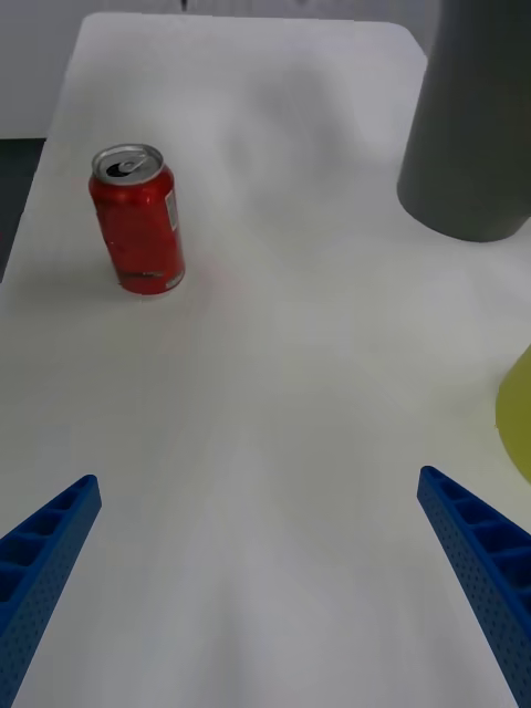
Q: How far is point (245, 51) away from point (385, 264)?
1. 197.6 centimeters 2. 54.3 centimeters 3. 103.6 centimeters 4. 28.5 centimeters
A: 2. 54.3 centimeters
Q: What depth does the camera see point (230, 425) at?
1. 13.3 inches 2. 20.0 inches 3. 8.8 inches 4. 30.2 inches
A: 1. 13.3 inches
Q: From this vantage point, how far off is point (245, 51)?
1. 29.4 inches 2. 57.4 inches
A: 1. 29.4 inches
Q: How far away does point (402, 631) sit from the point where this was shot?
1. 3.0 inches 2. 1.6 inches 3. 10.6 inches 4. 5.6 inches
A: 3. 10.6 inches
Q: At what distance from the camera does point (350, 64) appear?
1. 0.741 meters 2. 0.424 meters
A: 1. 0.741 meters
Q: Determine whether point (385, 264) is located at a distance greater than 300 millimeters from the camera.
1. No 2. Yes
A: 2. Yes
